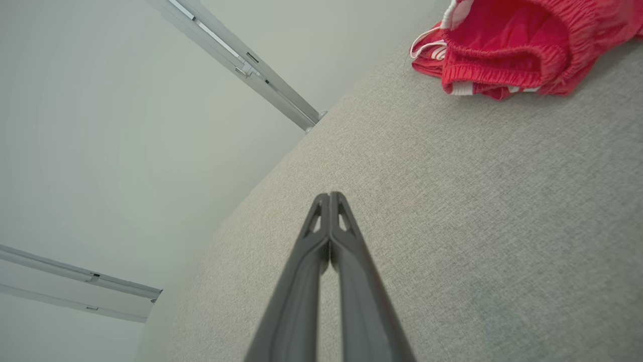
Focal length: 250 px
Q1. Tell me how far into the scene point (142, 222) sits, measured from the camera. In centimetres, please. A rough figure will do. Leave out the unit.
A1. 79

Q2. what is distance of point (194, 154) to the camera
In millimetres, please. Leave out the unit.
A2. 706

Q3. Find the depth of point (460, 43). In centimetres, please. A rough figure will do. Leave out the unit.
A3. 22

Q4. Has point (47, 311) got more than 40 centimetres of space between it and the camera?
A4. Yes.

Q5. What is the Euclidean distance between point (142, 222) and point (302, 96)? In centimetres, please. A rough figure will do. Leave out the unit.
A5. 65

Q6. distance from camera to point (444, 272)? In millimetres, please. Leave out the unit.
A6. 185

